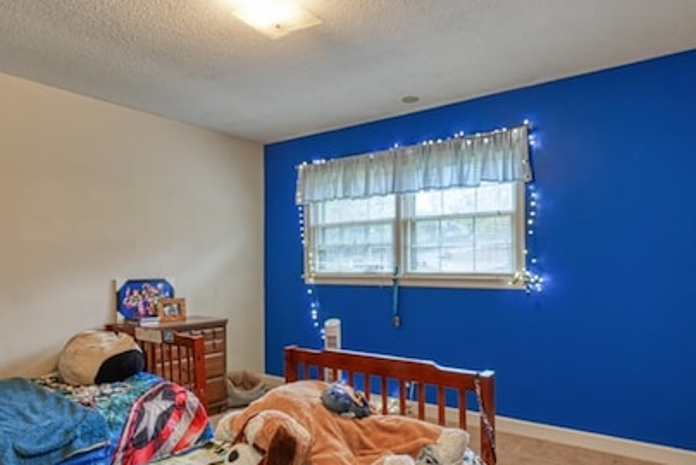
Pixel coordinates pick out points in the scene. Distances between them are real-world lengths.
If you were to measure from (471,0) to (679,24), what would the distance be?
1.23m

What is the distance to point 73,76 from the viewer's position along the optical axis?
11.0ft

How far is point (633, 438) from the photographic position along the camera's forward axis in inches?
127

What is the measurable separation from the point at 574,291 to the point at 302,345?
2.47 meters

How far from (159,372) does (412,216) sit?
7.68 feet

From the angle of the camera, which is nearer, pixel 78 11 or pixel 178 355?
pixel 78 11

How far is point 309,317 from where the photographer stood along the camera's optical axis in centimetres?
481

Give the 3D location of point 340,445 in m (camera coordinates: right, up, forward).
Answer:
(-0.03, -0.81, 1.87)

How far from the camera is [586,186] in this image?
3.50 metres

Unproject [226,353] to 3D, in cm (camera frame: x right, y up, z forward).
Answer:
(-108, -108, 437)

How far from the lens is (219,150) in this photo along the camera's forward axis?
4789 millimetres

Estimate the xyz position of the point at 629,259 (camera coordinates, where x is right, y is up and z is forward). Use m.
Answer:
(1.81, -0.18, 3.31)

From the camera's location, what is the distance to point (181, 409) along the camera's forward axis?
9.54 feet

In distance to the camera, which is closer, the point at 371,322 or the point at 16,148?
the point at 16,148

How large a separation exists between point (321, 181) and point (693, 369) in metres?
3.14

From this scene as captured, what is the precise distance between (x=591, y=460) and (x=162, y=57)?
3.64 metres

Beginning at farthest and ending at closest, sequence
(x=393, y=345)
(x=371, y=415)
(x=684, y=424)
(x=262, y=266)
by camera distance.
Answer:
(x=262, y=266) → (x=393, y=345) → (x=684, y=424) → (x=371, y=415)

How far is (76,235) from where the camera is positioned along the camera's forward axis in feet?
11.9

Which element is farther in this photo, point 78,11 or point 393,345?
point 393,345

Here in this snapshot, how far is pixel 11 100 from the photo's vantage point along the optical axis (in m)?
3.34

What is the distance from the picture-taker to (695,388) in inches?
120

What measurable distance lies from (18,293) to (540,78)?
3.84 m

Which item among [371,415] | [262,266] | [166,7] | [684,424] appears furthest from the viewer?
[262,266]
